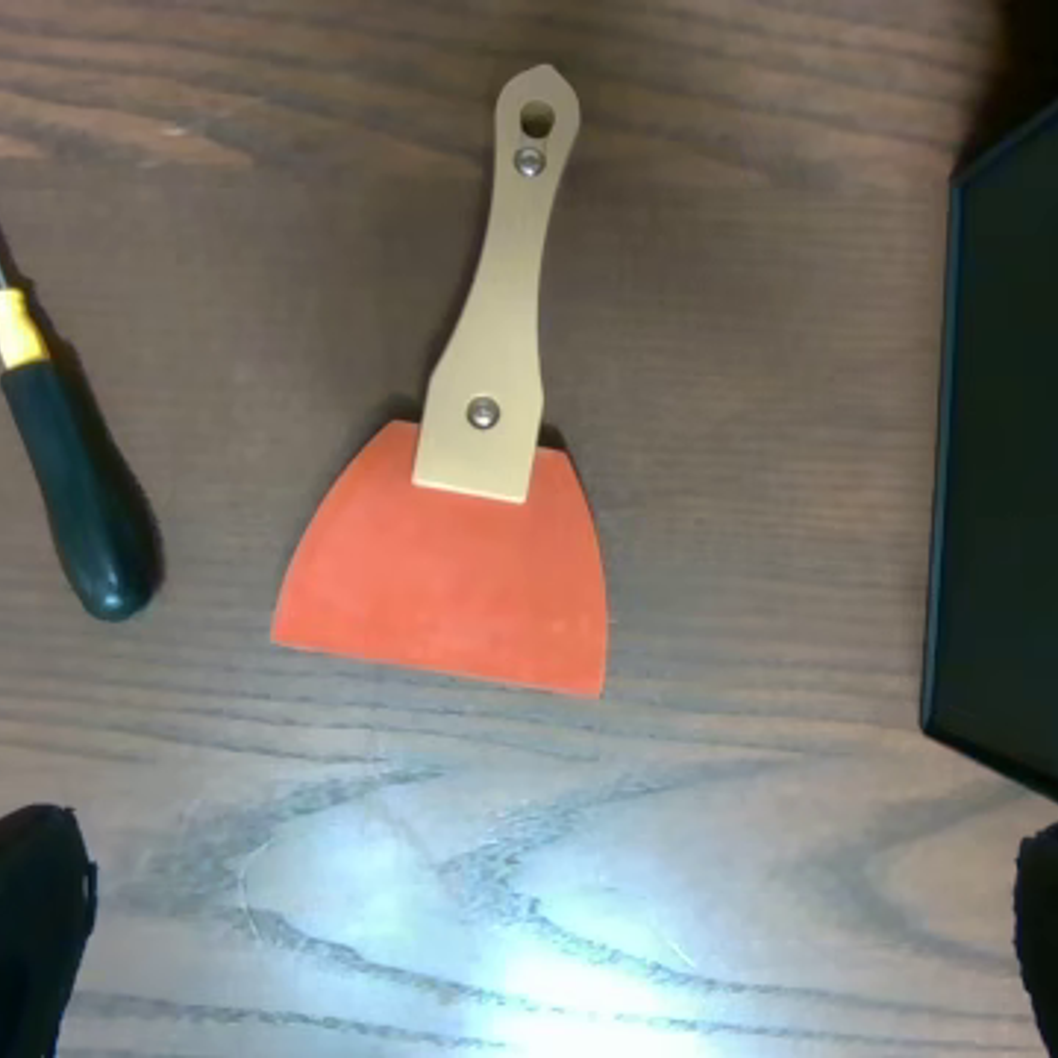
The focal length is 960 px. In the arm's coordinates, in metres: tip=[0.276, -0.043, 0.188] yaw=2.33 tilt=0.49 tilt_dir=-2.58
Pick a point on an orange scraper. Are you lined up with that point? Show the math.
Orange scraper: at (445, 577)
Going straight down, the gripper lands at: (489, 661)
Gap right in the image ≈ -0.013 m
Gap up in the image ≈ 0.024 m
Image right, in the arm's axes = (cos(yaw), sin(yaw)) = (cos(2.33), sin(2.33)) = (-0.688, 0.725)
Image up, in the arm's axes = (-sin(yaw), cos(yaw)) = (-0.725, -0.688)
Move = gap right * image right + gap up * image up = -0.013 * (-0.688, 0.725) + 0.024 * (-0.725, -0.688) = (-0.008, -0.026) m
New position = tip + move = (0.276, -0.043) + (-0.008, -0.026) = (0.268, -0.069) m
Distance to move = sqrt((-0.008)^2 + (-0.026)^2) = 0.027 m
Lined up (within 0.02 m)? 0.027 >= 0.02, so no
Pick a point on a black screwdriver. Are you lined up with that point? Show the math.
Black screwdriver: at (92, 501)
Going straight down, the gripper lands at: (489, 661)
Gap right in the image ≈ -0.111 m
Gap up in the image ≈ 0.044 m
Image right, in the arm's axes = (cos(yaw), sin(yaw)) = (cos(2.33), sin(2.33)) = (-0.688, 0.725)
Image up, in the arm's axes = (-sin(yaw), cos(yaw)) = (-0.725, -0.688)
Move = gap right * image right + gap up * image up = -0.111 * (-0.688, 0.725) + 0.044 * (-0.725, -0.688) = (0.044, -0.111) m
New position = tip + move = (0.276, -0.043) + (0.044, -0.111) = (0.320, -0.154) m
Distance to move = sqrt(0.044^2 + (-0.111)^2) = 0.119 m
Lined up (within 0.02 m)? 0.119 >= 0.02, so no
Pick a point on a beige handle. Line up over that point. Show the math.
Beige handle: at (483, 407)
Going straight down, the gripper lands at: (489, 661)
Gap right in the image ≈ -0.003 m
Gap up in the image ≈ 0.074 m
Image right, in the arm's axes = (cos(yaw), sin(yaw)) = (cos(2.33), sin(2.33)) = (-0.688, 0.725)
Image up, in the arm's axes = (-sin(yaw), cos(yaw)) = (-0.725, -0.688)
Move = gap right * image right + gap up * image up = -0.003 * (-0.688, 0.725) + 0.074 * (-0.725, -0.688) = (-0.052, -0.053) m
New position = tip + move = (0.276, -0.043) + (-0.052, -0.053) = (0.224, -0.096) m
Distance to move = sqrt((-0.052)^2 + (-0.053)^2) = 0.074 m
Lined up before the move (within 0.02 m)? 0.074 >= 0.02, so no
